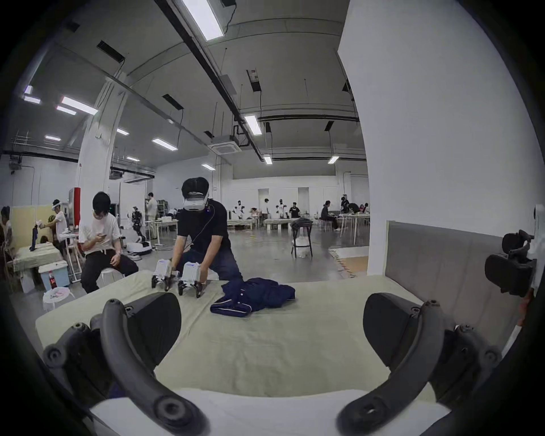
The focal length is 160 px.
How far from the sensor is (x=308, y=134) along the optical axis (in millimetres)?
8291

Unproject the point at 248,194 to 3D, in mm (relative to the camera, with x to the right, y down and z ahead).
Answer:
(-1389, -1359, 8990)

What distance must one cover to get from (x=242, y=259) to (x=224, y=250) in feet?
6.271

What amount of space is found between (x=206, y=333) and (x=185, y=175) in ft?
36.715

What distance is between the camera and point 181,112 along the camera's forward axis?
5275 millimetres

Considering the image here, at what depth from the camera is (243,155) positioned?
910.8 cm

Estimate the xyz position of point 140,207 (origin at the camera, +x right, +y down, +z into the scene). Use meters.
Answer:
(-4.445, -0.378, 4.221)

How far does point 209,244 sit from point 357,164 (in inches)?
389.54

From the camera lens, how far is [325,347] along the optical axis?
0.419m

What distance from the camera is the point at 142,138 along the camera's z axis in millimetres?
6264

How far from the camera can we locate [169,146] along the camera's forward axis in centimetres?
478.5

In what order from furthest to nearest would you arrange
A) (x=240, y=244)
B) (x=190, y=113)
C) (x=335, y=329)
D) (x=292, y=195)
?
1. (x=292, y=195)
2. (x=190, y=113)
3. (x=240, y=244)
4. (x=335, y=329)

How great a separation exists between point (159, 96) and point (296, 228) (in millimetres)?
6663

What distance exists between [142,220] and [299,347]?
4.509 meters

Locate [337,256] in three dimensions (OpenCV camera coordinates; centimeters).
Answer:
(124.5, 74.0, 292.5)

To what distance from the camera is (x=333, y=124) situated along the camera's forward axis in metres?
7.123

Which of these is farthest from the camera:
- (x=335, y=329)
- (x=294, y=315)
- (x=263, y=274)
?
(x=263, y=274)

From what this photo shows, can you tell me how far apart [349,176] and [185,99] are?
29.713 feet

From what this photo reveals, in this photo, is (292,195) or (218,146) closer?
(218,146)

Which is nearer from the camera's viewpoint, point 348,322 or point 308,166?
point 348,322

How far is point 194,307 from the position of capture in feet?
2.208

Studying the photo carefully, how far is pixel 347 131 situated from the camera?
7609 mm

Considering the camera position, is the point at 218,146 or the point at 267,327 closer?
the point at 267,327
